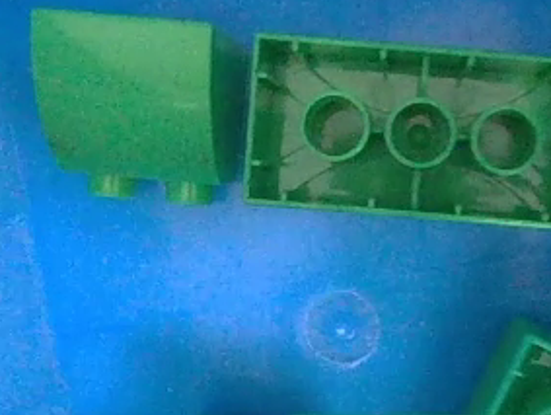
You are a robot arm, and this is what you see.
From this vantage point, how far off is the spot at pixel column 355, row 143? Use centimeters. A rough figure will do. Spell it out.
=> Fifteen centimetres.
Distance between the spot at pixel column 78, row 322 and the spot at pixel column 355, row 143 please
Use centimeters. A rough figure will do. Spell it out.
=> Seven centimetres.
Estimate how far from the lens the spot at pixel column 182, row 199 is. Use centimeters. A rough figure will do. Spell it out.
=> Sixteen centimetres.
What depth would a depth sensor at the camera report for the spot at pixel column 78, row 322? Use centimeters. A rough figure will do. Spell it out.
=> Seventeen centimetres.
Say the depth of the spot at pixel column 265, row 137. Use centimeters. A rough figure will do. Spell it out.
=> Fifteen centimetres.
